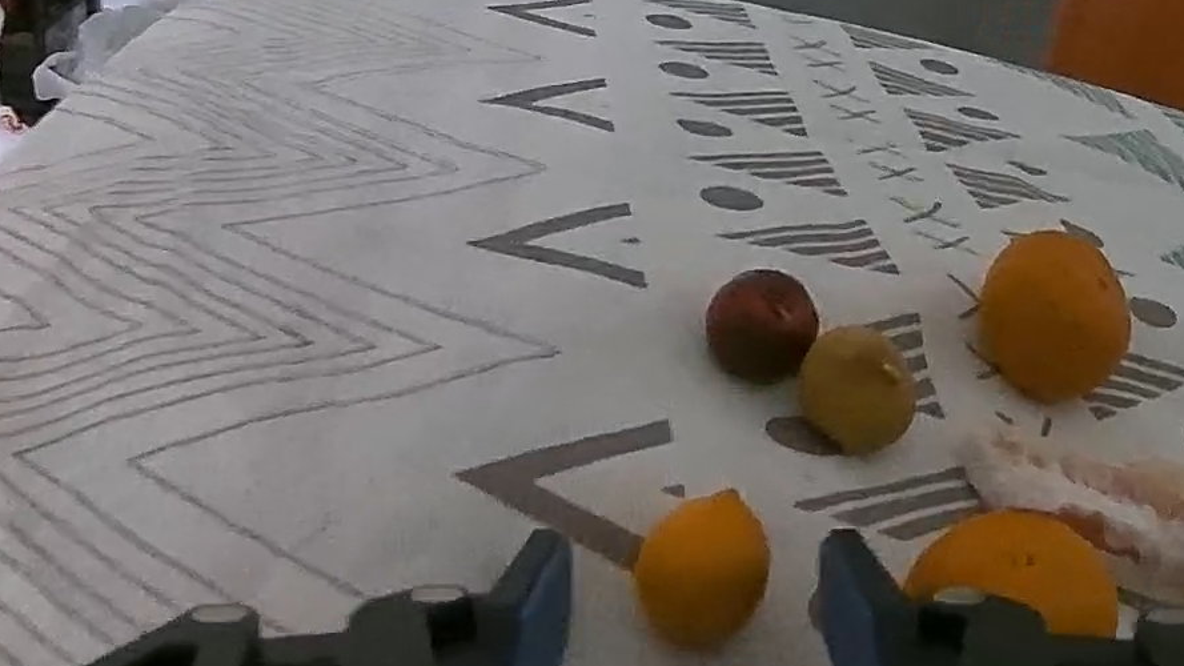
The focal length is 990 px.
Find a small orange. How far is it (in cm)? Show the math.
Location: (702, 572)
Opposite edges: (644, 621), (762, 523)
Size in the image = sqrt((762 - 644)**2 + (621 - 523)**2) = 153 px
Actual size ~ 2.6 cm
Distance from the camera = focal length * actual size / size in the image = 990 * 2.6 / 153 = 16.8 cm
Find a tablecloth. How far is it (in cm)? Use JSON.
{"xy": [180, 256], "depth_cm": 21.6}
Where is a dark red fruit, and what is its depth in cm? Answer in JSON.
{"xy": [762, 325], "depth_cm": 22.1}
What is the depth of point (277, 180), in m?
0.252
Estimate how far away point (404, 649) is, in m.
0.088
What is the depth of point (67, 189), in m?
0.228
